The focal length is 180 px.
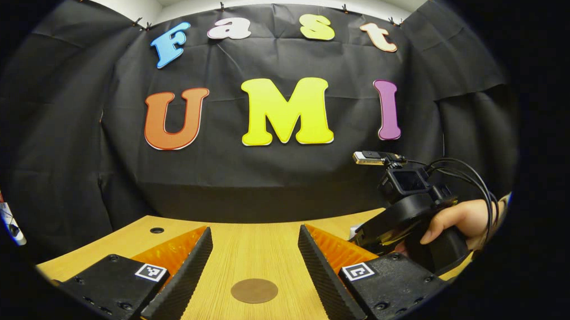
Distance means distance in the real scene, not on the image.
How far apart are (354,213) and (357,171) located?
208 mm

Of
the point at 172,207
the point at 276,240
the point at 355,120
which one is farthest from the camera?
the point at 355,120

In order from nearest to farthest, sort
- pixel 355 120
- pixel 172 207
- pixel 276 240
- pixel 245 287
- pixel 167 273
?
1. pixel 167 273
2. pixel 245 287
3. pixel 276 240
4. pixel 172 207
5. pixel 355 120

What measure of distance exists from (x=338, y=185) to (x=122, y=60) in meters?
1.21

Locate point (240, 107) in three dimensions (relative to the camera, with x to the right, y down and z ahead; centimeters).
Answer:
(-16.5, -22.6, 63.1)

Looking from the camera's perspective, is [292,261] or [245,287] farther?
[292,261]

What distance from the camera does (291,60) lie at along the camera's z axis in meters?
0.68

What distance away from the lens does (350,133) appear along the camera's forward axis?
67.9 centimetres

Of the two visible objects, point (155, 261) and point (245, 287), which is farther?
point (245, 287)

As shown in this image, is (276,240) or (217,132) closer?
(276,240)

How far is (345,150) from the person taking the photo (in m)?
0.67

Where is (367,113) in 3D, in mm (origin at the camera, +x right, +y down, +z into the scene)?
(360, -217, 684)

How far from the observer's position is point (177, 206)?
0.57 meters

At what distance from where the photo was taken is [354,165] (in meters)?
0.68

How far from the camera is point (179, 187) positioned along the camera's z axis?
1.836 ft

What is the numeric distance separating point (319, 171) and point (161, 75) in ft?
2.71

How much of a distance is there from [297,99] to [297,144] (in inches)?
8.08

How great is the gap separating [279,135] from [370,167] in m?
0.41

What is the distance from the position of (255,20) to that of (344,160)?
3.002 feet

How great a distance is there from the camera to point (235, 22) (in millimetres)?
644

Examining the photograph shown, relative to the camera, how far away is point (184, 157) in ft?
1.88

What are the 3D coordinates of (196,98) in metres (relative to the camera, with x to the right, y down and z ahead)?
(-0.342, -0.275, 0.598)

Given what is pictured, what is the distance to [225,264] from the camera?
353 millimetres
